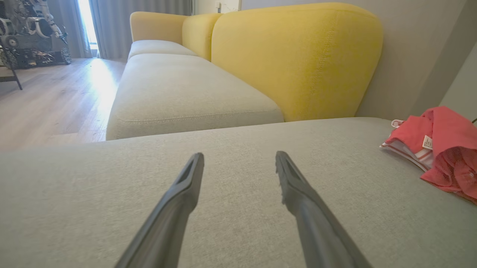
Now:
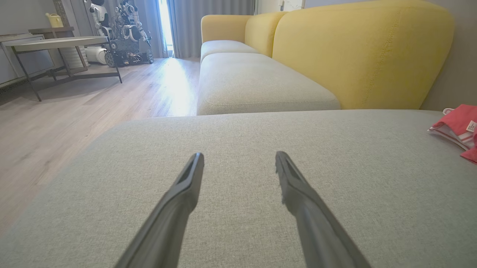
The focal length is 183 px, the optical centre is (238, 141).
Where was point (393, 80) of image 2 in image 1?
[332, 88]
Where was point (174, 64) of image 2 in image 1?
[98, 65]
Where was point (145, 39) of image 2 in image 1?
[59, 35]
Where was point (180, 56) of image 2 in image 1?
[108, 57]
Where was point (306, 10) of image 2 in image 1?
[243, 12]
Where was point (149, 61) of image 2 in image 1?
[66, 61]
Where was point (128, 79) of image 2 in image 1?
[31, 84]
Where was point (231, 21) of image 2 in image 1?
[166, 20]
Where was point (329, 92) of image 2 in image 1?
[270, 100]
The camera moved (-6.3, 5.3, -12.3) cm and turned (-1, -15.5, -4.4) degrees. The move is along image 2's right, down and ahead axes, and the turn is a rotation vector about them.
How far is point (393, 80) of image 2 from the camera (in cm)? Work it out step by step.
In image 1: (332, 88)
Lens distortion: too large to triangulate
Estimated depth ~ 62.5 cm
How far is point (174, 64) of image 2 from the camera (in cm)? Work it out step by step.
In image 1: (98, 65)
Lens distortion: small
With the camera's turn undone = (98, 65) rotated by (1, 15.5, 4.4) degrees = (169, 65)
Parallax in x = 169 - 174 = -5 px, too small to triangulate
Estimated depth ~ 285.1 cm
